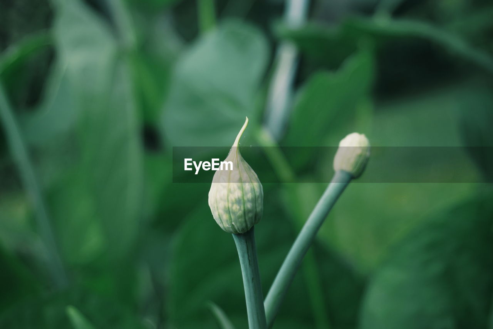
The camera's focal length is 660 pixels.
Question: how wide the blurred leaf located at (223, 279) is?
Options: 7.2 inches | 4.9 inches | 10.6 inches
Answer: 4.9 inches

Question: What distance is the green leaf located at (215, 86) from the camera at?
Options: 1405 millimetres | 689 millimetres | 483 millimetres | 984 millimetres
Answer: 483 millimetres

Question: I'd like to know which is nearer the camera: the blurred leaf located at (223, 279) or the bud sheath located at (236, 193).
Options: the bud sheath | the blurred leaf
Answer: the bud sheath

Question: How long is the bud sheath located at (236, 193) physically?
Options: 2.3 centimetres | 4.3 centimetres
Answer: 4.3 centimetres

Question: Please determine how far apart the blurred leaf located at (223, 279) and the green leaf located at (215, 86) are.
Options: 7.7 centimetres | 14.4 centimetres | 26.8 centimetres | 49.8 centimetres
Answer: 14.4 centimetres

